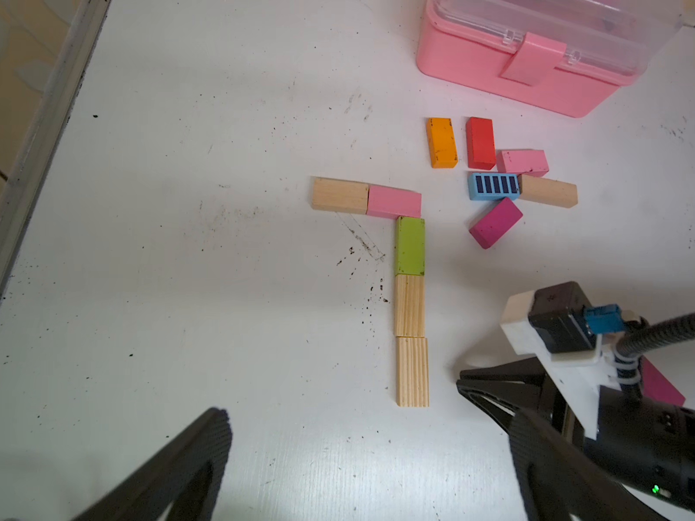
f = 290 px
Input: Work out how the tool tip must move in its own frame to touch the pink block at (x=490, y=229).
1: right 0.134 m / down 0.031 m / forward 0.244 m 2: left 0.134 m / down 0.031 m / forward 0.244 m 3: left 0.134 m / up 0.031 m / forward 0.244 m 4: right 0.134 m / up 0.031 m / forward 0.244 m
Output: 1
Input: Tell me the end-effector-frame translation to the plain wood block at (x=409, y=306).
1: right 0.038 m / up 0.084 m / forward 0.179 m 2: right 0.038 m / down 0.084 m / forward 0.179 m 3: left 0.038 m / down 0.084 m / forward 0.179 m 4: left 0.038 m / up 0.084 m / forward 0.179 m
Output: 2
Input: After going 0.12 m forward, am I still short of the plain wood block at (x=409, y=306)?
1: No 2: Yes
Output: 2
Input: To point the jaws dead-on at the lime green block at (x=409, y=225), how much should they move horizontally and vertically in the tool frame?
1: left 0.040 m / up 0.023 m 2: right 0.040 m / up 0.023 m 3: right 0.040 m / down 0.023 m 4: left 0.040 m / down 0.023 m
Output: 3
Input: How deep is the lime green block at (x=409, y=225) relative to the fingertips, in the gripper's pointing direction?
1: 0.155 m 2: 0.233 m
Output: 2
